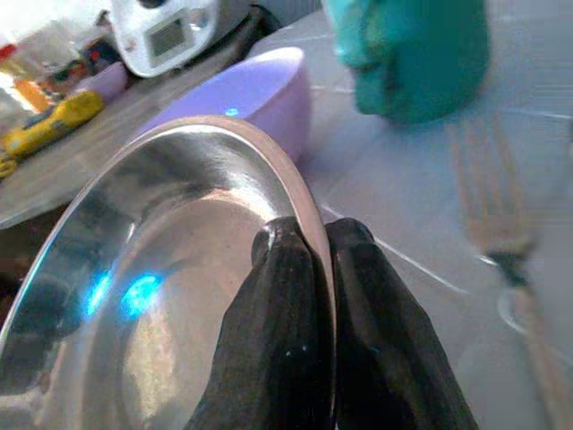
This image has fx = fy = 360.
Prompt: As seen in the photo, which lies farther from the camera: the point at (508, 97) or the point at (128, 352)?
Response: point at (508, 97)

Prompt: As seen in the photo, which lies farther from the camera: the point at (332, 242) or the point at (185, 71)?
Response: point at (185, 71)

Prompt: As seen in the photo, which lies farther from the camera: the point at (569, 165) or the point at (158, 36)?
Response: point at (158, 36)

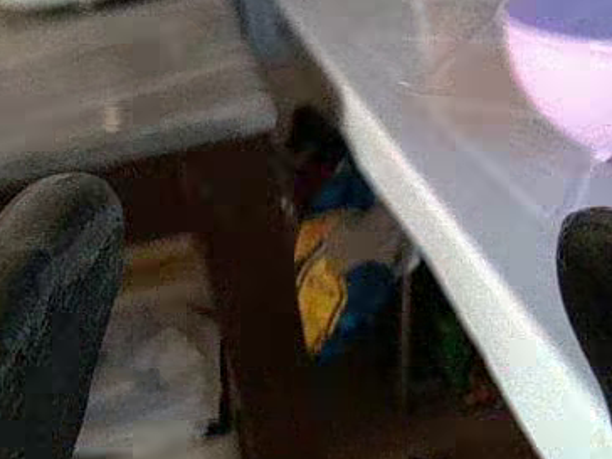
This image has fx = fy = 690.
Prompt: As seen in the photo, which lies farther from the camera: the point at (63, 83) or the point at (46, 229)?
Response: point at (63, 83)

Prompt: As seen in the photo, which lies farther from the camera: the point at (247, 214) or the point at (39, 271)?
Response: point at (247, 214)

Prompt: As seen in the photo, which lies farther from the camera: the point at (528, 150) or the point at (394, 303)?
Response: point at (394, 303)

